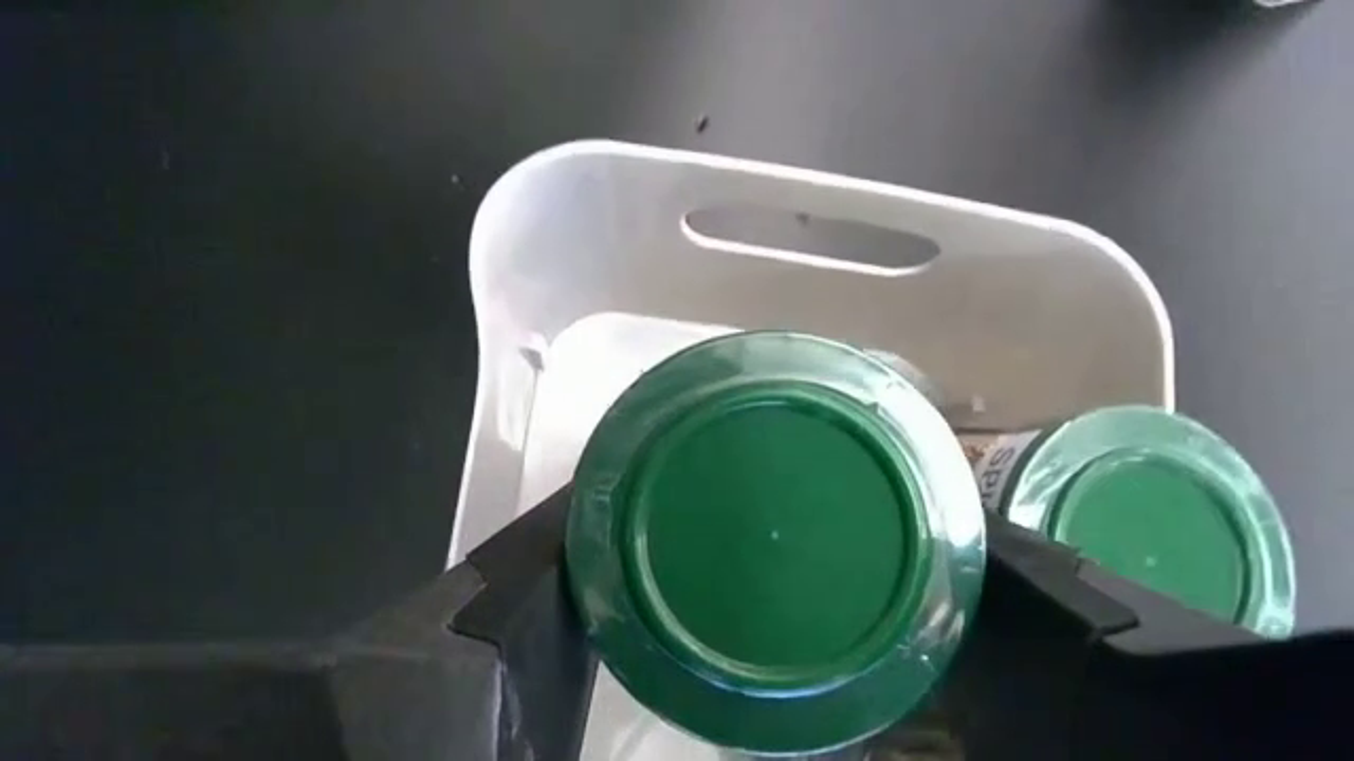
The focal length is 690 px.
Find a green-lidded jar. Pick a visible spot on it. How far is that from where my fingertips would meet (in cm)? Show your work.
Where the fingertips would meet: at (751, 498), depth ~ 10.9 cm
Green-lidded jar: at (773, 548), depth ~ 7.3 cm
Ahead = object depth - fingertip depth = 7.3 - 10.9 = -3.6 cm
Right of the fingertips ~ -0.1 cm
Down from the fingertips ~ -0.1 cm
Straight-line distance = sqrt(ahead**2 + right**2 + down**2) = sqrt((-3.6)**2 + (-0.1)**2 + (-0.1)**2) = 3.6 cm
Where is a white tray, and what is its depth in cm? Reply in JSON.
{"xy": [1027, 320], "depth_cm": 16.0}
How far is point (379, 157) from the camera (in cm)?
20.7
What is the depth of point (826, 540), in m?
0.073
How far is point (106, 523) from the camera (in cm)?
17.6
